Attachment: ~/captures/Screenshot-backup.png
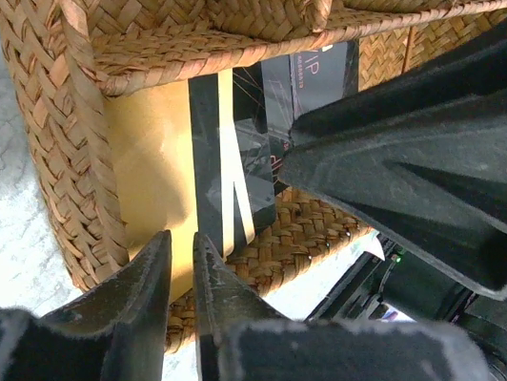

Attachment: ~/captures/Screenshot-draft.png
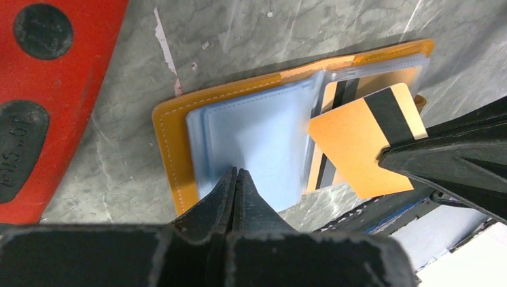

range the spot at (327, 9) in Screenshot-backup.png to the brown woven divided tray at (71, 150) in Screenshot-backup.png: 9.1 centimeters
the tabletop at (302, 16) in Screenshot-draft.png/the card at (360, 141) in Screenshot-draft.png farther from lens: the card
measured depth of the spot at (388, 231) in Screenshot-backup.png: 14.6 centimeters
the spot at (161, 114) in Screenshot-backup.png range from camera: 13.2 centimeters
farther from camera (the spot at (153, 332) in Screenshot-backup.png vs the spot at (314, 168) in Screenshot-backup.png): the spot at (314, 168) in Screenshot-backup.png
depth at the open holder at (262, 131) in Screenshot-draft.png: 14.4 centimeters
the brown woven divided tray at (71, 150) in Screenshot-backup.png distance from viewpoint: 10.7 centimeters
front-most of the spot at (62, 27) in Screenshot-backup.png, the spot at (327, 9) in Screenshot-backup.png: the spot at (62, 27) in Screenshot-backup.png
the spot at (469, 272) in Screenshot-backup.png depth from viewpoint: 14.1 centimeters
